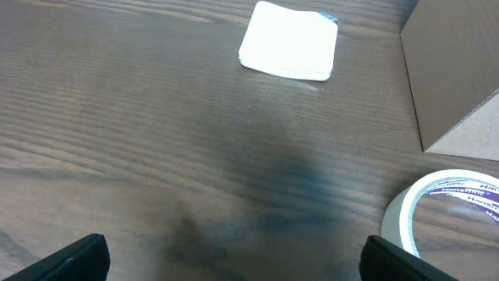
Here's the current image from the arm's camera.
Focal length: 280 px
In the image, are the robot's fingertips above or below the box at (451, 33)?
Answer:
Below
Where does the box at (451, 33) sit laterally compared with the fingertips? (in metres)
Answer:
Right: 0.147 m
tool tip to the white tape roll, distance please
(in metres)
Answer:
0.168 m
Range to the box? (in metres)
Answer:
0.181 m
